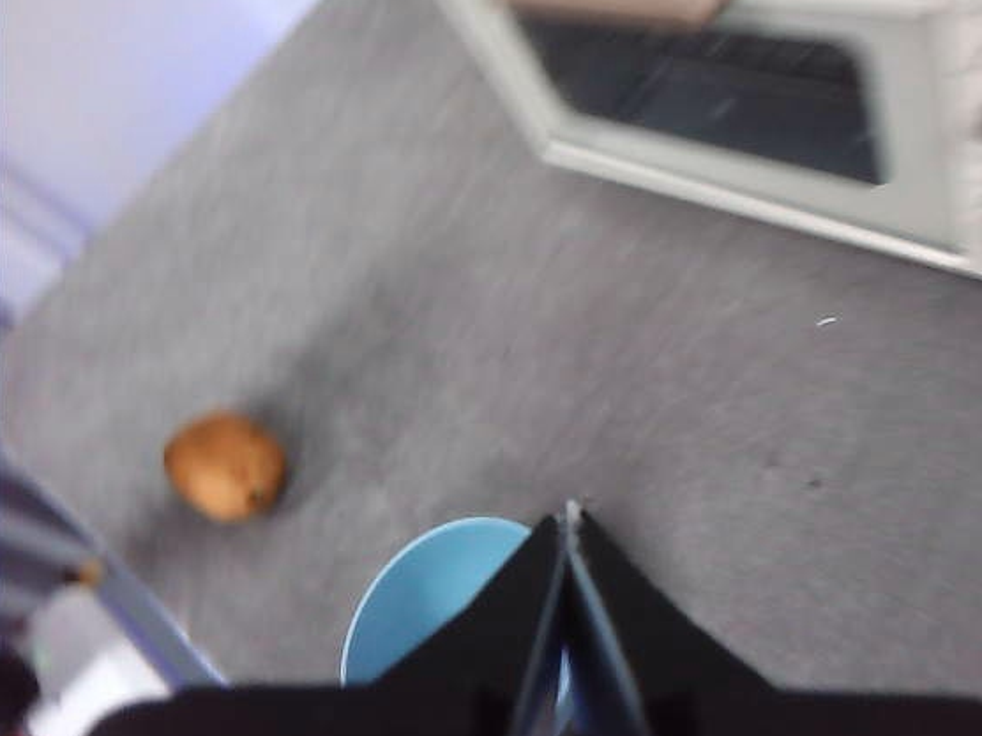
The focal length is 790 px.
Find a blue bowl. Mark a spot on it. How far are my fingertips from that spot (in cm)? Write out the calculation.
Where the fingertips would meet: pixel (573, 532), depth ≈ 13.4 cm
Blue bowl: pixel (428, 595), depth ≈ 40.5 cm
Forward = object depth - fingertip depth = 40.5 - 13.4 = 27.1 cm
Right of the fingertips ≈ -7.4 cm
Down from the fingertips ≈ 8.5 cm
Distance = sqrt(forward^2 + right^2 + down^2) = sqrt(27.1^2 + (-7.4)^2 + 8.5^2) = 29.3 cm
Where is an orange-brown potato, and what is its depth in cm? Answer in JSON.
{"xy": [226, 463], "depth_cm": 49.0}
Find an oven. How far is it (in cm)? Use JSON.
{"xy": [825, 101], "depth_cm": 35.8}
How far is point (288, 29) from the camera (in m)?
0.896
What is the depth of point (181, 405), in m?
0.617
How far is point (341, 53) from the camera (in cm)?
81.2
